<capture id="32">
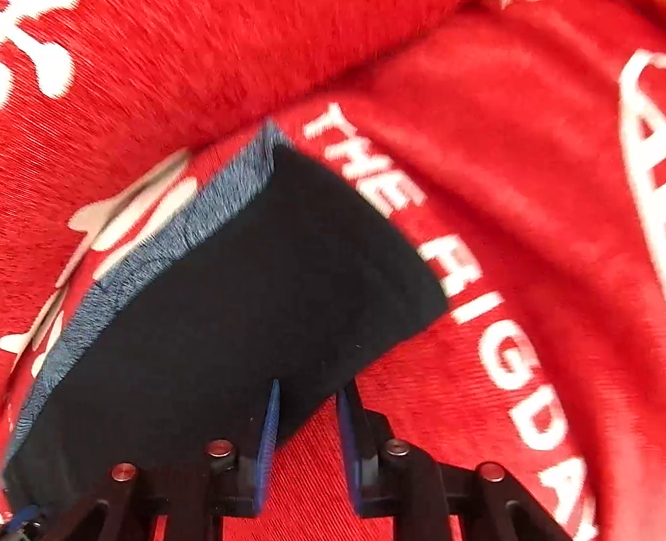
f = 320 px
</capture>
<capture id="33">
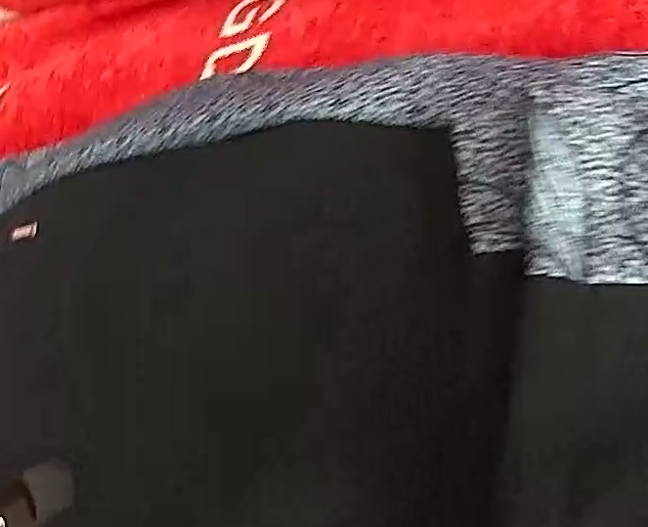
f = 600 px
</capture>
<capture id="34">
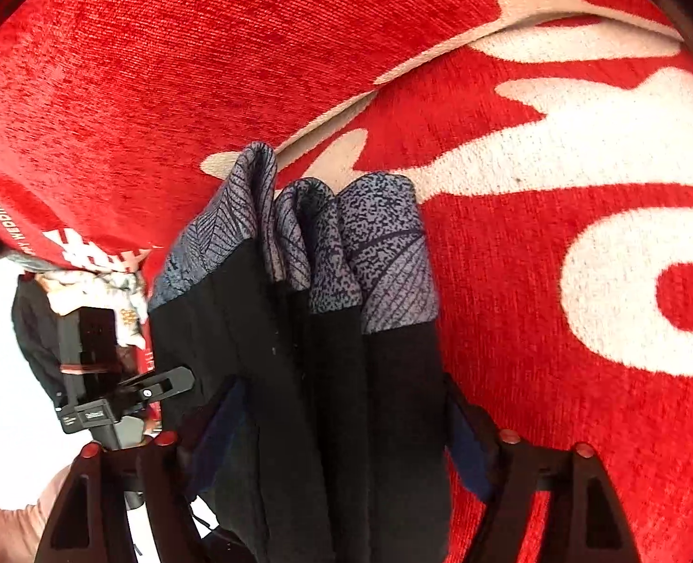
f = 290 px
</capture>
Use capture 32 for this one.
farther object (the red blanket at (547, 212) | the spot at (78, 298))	The spot at (78, 298)
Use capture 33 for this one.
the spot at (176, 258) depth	0.21 metres
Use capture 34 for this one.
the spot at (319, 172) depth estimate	0.17 metres
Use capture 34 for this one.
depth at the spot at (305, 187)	0.10 metres
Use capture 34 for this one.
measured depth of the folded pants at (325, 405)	0.09 metres
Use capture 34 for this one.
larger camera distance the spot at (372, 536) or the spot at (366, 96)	The spot at (366, 96)
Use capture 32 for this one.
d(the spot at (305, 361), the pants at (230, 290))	0.06 metres
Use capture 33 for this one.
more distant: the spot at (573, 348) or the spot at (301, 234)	The spot at (301, 234)
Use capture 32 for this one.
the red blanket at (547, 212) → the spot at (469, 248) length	0.05 metres
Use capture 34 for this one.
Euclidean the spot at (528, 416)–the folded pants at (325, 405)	0.08 metres
